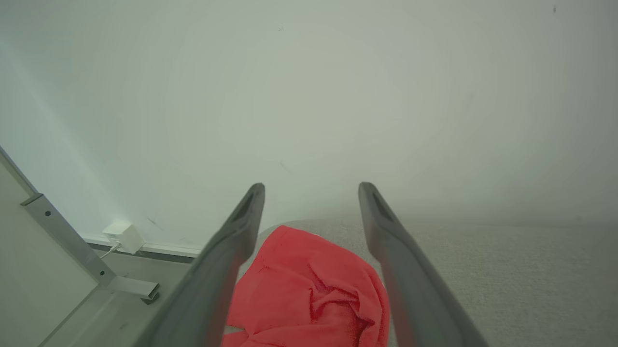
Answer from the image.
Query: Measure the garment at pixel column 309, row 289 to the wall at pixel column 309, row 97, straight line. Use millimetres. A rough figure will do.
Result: Approximately 293 millimeters.
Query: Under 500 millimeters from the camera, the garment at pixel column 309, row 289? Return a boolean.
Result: True
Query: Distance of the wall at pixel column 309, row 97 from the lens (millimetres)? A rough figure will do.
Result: Approximately 385 millimeters.
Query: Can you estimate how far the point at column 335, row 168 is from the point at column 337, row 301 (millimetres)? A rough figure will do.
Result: Approximately 262 millimeters.
